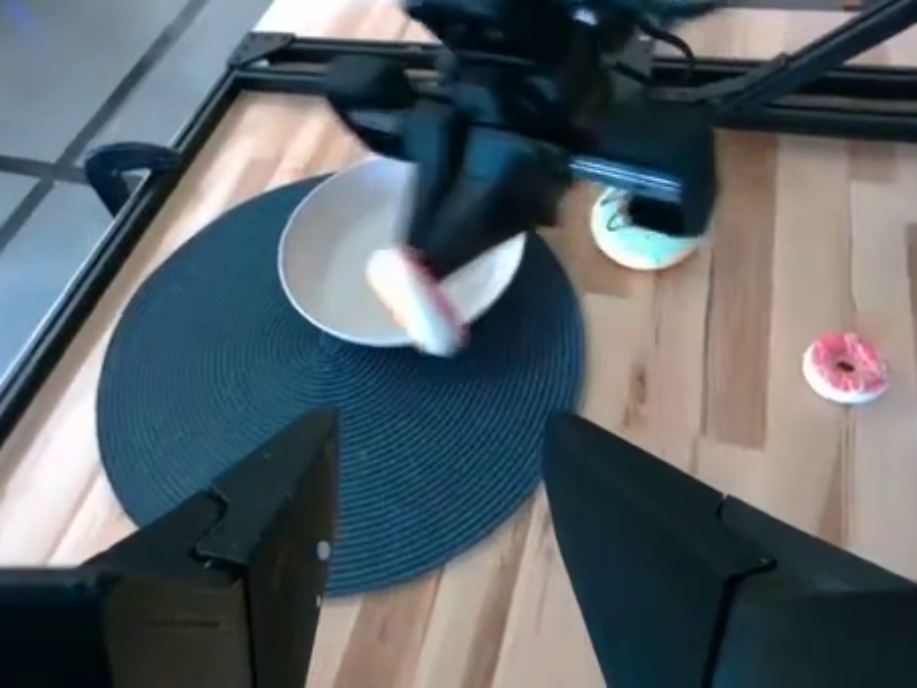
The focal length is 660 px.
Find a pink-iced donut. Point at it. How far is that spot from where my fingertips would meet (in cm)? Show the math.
Where the fingertips would meet: pixel (455, 443), depth: about 11.0 cm
Pink-iced donut: pixel (847, 372), depth: about 43.4 cm
Forward = object depth - fingertip depth = 43.4 - 11.0 = 32.4 cm
Right of the fingertips: about 29.2 cm
Down from the fingertips: about 1.0 cm
Straight-line distance = sqrt(forward^2 + right^2 + down^2) = sqrt(32.4^2 + 29.2^2 + 1.0^2) = 43.6 cm
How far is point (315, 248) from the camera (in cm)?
56.5
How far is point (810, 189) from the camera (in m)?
0.542
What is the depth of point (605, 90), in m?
0.290
